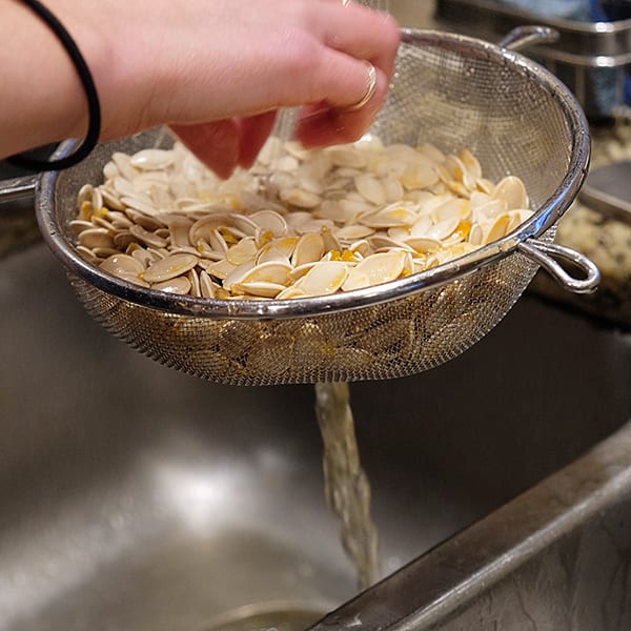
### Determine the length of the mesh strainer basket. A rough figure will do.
approximately 19 centimeters

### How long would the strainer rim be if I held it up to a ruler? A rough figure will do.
approximately 18 centimeters

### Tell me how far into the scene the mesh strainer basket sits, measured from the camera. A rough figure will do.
approximately 58 centimeters

